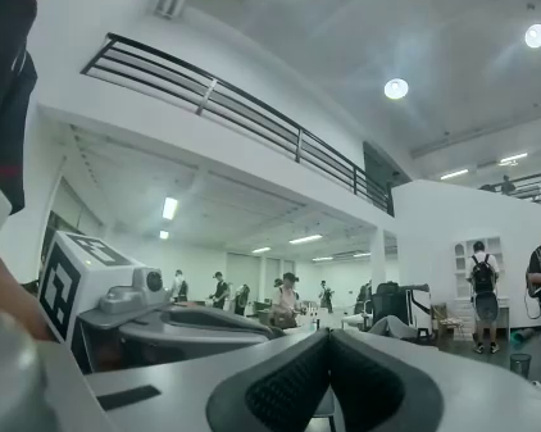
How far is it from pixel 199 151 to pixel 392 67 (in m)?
4.64

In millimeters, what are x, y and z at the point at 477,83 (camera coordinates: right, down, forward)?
(5056, -3829, 2722)

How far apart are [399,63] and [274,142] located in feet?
12.15

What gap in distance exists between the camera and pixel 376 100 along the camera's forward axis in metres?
4.32

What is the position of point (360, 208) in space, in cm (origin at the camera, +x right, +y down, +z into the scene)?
(178.4, -17.8, 358.0)

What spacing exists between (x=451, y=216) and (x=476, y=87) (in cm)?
390.6

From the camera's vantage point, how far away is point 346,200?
3371 millimetres

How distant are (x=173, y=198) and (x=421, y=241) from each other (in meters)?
5.18

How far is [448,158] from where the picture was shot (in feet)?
17.75

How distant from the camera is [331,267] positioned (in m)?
7.02

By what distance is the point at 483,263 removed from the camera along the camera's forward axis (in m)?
1.77

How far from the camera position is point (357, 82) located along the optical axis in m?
3.99

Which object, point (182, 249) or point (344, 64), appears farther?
point (182, 249)

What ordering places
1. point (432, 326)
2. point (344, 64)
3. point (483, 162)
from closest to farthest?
point (432, 326), point (344, 64), point (483, 162)

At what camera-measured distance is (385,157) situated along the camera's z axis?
5.36m

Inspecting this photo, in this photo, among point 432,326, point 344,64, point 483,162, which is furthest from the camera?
point 483,162

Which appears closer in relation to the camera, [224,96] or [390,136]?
[224,96]

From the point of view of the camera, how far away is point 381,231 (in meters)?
3.87

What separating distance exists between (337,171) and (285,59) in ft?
9.14

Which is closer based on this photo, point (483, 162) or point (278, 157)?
point (278, 157)

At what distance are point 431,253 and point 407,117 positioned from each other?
413.5 centimetres

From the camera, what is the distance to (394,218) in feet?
13.95

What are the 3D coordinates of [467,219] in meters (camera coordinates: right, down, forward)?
(4.042, -0.012, 2.708)
